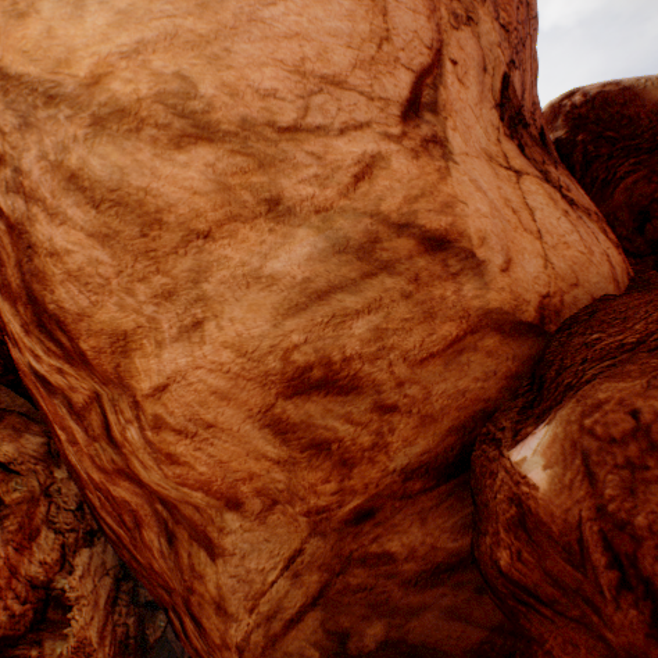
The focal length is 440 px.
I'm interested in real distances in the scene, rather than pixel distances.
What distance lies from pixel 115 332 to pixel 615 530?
7185 mm

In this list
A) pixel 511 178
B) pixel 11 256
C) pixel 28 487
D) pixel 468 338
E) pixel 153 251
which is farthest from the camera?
pixel 28 487

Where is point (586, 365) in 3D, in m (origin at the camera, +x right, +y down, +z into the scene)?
(3.74, 0.53, 6.41)

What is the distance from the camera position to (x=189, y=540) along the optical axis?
26.4ft

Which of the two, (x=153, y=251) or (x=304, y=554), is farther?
(x=304, y=554)

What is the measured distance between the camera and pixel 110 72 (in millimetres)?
5957

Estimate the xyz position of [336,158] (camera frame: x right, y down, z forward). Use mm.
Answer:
(117, -2586, 6707)

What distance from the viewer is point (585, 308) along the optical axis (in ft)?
26.6

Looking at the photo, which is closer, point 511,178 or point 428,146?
point 428,146

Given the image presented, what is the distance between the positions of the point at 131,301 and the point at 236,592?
17.5ft

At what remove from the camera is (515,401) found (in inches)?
285

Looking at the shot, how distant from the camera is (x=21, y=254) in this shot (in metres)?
7.06

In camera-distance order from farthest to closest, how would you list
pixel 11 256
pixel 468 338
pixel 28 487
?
pixel 28 487 → pixel 11 256 → pixel 468 338

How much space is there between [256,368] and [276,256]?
1665 mm

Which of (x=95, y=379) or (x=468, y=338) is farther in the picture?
(x=95, y=379)

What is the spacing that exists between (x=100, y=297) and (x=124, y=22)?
3808 mm

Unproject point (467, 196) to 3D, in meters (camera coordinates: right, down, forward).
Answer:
(2.27, -2.19, 7.26)

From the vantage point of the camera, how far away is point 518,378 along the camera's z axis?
23.9 feet

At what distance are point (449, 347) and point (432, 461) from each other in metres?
2.00

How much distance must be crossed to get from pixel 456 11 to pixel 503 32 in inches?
78.3

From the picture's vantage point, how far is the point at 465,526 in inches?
305

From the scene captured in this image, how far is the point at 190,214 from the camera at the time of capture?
6.23 metres

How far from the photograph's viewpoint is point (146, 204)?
19.9 ft
